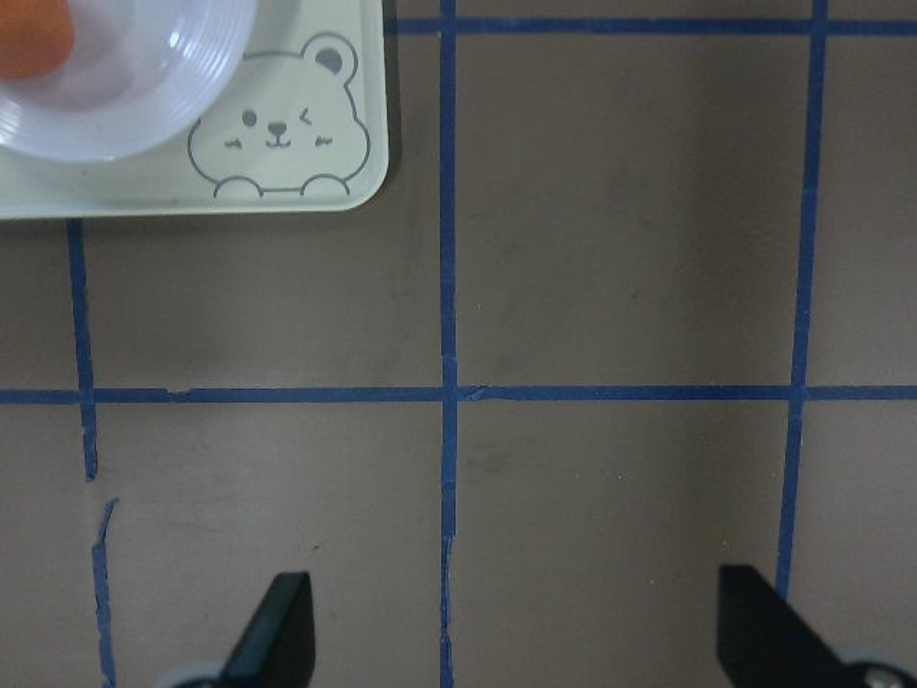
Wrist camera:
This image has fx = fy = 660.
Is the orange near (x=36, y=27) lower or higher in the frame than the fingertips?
Higher.
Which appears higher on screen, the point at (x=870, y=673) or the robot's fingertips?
The robot's fingertips.
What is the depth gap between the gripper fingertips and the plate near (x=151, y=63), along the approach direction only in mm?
279 mm.
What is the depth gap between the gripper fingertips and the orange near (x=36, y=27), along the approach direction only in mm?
247 mm.
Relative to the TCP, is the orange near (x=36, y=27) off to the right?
No.
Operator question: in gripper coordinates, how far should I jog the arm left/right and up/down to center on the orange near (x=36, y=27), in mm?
Left: 262 mm and up: 222 mm.
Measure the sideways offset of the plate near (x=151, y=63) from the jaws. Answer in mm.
Left: 209 mm.
